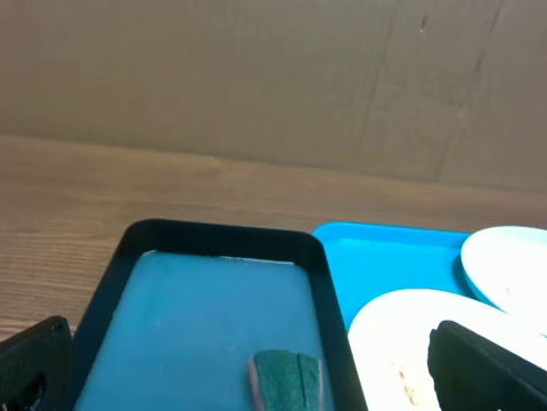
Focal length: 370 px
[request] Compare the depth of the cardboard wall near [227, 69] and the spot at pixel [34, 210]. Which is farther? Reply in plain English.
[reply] The cardboard wall near [227, 69] is more distant.
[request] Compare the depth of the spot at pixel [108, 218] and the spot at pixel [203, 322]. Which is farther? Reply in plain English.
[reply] The spot at pixel [108, 218] is more distant.
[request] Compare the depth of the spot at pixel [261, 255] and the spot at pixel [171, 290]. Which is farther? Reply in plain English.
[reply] The spot at pixel [261, 255] is more distant.
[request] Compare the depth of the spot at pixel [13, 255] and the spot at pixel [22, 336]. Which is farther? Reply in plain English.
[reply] The spot at pixel [13, 255] is more distant.
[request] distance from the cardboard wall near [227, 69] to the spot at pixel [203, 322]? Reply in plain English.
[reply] Roughly 397 millimeters in a straight line.
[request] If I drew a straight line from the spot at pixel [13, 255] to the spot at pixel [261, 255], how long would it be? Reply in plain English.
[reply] Somewhere around 243 millimeters.
